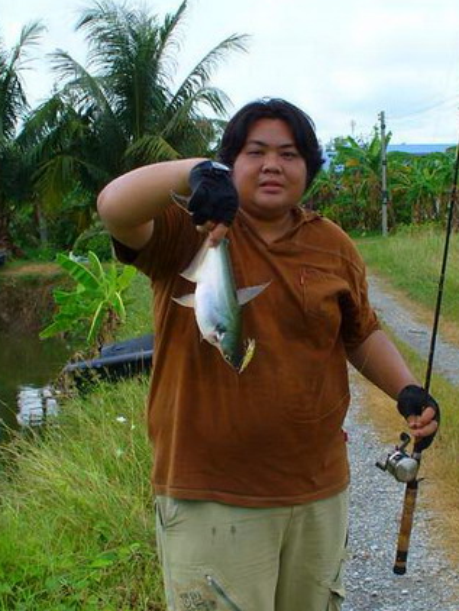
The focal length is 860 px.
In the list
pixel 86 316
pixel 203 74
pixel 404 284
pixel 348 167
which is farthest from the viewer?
pixel 348 167

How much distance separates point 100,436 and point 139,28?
18614 mm

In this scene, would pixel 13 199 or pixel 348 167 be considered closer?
pixel 13 199

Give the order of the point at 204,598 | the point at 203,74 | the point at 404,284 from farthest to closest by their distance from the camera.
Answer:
1. the point at 203,74
2. the point at 404,284
3. the point at 204,598

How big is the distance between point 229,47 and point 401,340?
15339 mm

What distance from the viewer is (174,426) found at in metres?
2.05

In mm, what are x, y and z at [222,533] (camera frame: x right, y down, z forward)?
(-17, 541, 2029)

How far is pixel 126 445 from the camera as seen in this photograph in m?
5.73

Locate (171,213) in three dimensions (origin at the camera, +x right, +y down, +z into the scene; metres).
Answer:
(-0.13, -0.21, 2.04)

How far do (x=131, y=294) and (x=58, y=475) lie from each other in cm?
1260

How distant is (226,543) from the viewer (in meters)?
2.03

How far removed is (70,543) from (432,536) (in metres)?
1.80

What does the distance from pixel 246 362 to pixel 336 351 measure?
368mm

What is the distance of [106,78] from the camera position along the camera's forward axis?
2305 centimetres

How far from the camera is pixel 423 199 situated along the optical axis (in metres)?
33.2

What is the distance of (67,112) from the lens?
23567 millimetres

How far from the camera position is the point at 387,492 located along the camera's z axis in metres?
5.16

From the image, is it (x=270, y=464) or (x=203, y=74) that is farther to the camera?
(x=203, y=74)

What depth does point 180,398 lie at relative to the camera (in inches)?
80.7

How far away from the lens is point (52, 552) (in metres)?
4.07

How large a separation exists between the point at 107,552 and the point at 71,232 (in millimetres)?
25332

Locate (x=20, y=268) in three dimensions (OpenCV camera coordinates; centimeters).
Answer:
(-595, -104, 2518)

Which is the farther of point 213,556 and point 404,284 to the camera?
point 404,284
